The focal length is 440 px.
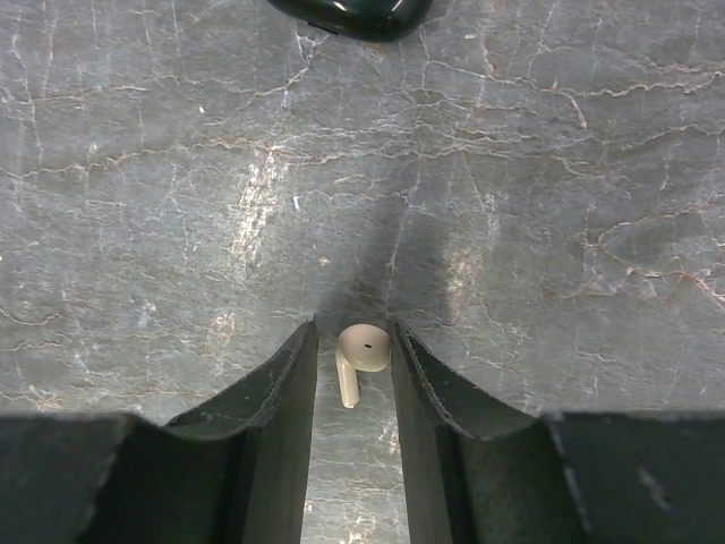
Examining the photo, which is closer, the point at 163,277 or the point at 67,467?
the point at 67,467

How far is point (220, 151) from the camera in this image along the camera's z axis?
5.69 inches

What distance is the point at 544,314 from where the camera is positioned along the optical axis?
148 millimetres

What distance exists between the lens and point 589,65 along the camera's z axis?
5.21 inches

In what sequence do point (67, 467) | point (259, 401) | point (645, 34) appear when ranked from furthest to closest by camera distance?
point (645, 34)
point (259, 401)
point (67, 467)

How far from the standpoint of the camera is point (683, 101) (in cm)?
13.3

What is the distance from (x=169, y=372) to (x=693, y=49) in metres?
0.200

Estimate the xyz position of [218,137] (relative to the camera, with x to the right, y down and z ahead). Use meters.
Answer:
(-0.046, -0.044, 0.144)

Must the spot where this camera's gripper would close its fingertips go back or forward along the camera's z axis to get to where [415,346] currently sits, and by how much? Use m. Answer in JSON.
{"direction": "back", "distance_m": 0.030}

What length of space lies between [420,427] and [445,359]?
0.250ft

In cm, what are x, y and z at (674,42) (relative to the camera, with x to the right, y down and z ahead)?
(9.3, -6.8, 13.0)

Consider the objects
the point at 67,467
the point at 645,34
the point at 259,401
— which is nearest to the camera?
the point at 67,467

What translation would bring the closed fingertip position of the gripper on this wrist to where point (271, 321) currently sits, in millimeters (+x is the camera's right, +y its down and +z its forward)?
(-29, -4, 6)

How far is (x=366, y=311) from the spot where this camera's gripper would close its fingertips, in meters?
0.009

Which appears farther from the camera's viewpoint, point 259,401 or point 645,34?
point 645,34

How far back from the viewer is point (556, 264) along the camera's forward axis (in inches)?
5.69

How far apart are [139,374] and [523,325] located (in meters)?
0.139

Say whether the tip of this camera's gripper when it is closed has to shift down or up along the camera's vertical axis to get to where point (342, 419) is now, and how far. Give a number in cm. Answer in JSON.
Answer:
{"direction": "down", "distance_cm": 3.3}

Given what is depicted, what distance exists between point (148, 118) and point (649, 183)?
0.162 metres

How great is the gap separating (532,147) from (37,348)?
188 mm

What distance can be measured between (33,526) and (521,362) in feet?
0.478

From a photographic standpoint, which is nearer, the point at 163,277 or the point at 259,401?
the point at 259,401

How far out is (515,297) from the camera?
0.484 ft

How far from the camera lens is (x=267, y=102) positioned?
0.461 ft

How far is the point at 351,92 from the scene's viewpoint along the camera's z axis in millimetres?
138

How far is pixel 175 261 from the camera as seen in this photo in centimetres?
15.3

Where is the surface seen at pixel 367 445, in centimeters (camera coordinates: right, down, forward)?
(0.3, 6.3, 16.2)
